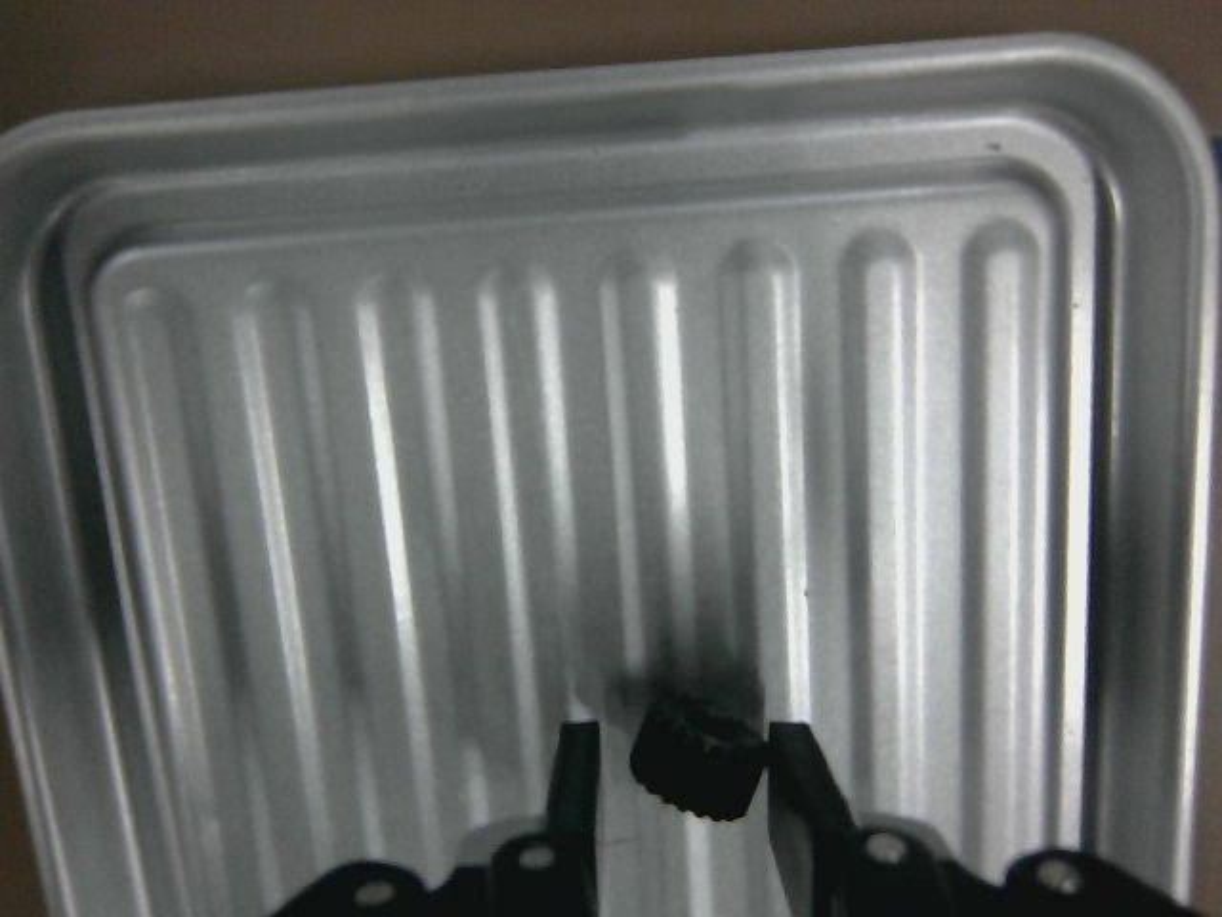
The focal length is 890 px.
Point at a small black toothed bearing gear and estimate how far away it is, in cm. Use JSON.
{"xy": [697, 755], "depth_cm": 14.7}
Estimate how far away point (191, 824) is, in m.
0.17
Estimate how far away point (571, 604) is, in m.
0.16
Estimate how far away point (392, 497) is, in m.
0.16
